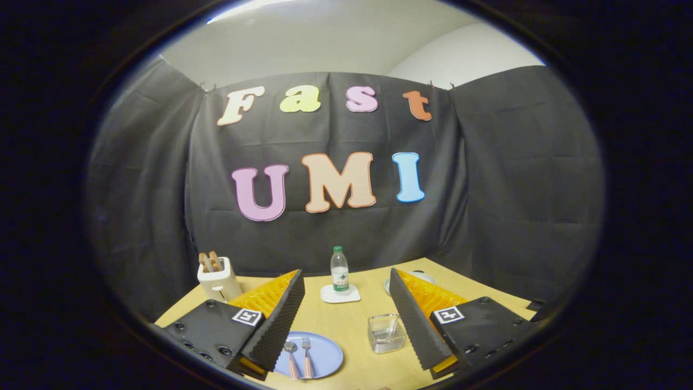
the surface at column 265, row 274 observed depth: 784 millimetres.
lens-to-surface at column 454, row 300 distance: 78 millimetres.
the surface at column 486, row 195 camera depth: 756 millimetres.
